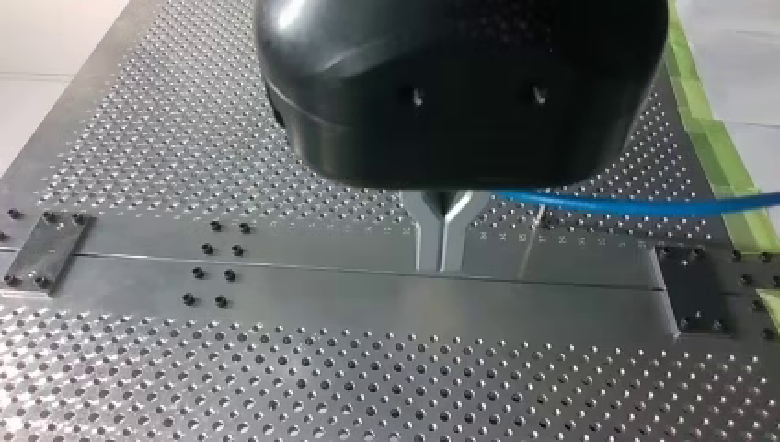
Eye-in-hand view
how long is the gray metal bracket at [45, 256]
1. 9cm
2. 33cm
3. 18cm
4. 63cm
1. 9cm
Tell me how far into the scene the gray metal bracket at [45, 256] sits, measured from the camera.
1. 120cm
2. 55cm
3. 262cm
2. 55cm
